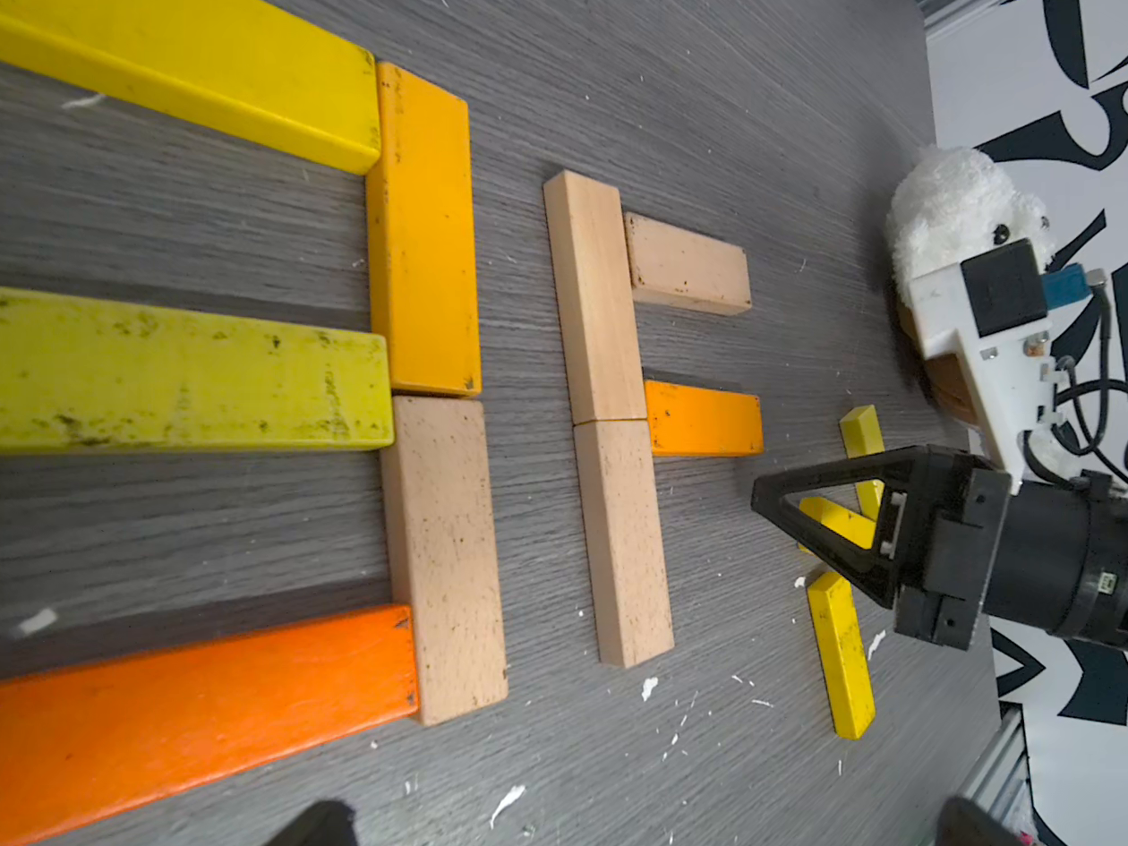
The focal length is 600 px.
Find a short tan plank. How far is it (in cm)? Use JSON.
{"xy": [443, 557], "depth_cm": 17.8}
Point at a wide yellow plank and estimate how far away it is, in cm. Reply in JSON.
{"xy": [25, 371], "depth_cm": 11.8}
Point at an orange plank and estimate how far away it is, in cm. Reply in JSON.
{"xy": [67, 747], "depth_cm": 11.8}
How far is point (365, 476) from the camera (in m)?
0.178
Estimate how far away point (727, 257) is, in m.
0.300
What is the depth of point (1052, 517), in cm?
23.1
